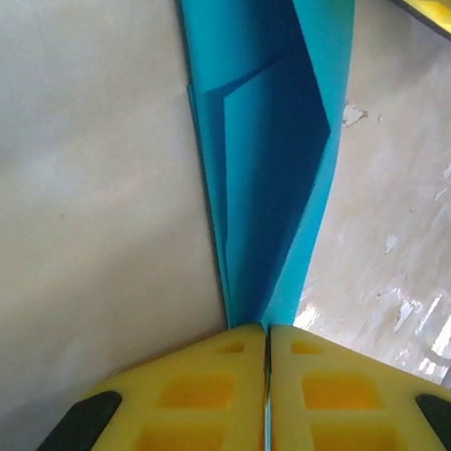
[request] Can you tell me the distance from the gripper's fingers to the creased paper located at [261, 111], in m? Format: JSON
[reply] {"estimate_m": 0.049}
